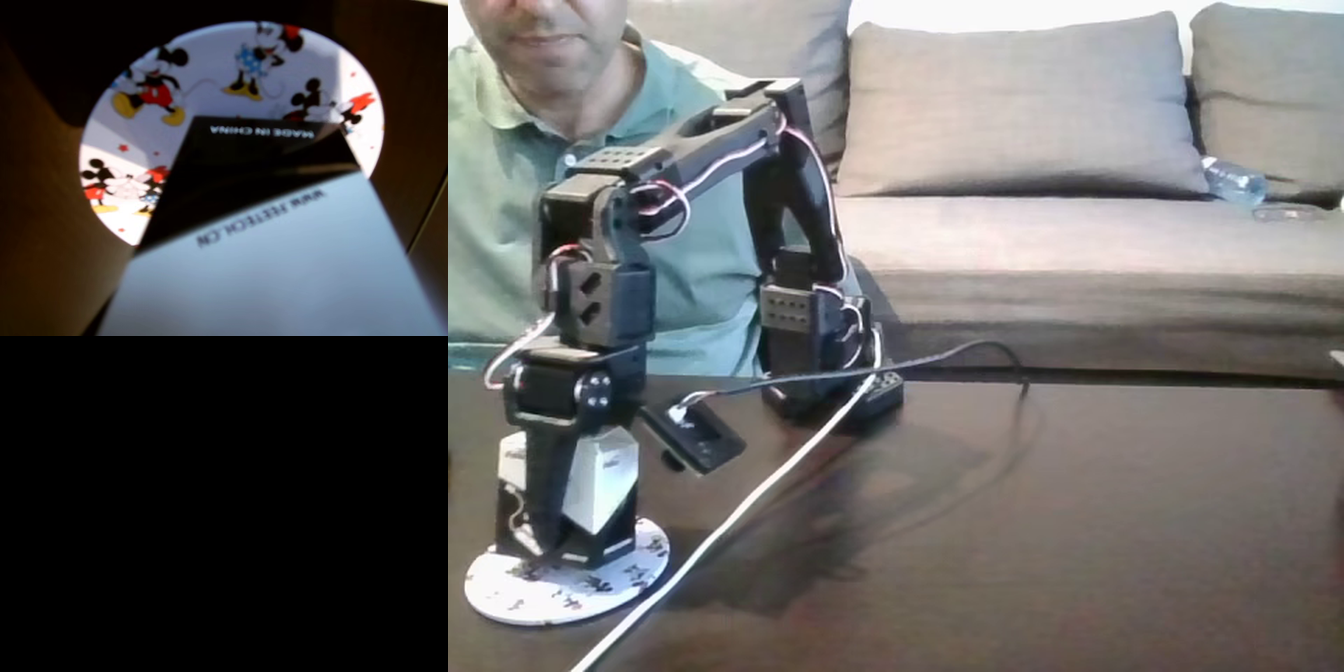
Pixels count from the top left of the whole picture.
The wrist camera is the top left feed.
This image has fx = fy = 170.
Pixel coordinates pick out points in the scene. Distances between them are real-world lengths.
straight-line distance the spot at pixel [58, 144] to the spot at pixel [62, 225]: 0.05m
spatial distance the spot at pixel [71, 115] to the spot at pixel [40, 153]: 0.03m
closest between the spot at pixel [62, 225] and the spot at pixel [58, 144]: the spot at pixel [58, 144]
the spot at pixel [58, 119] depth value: 0.08m
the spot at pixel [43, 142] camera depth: 0.08m
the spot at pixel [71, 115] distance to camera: 0.08m
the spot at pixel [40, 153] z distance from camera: 0.09m
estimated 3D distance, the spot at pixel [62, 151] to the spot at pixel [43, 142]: 0.01m
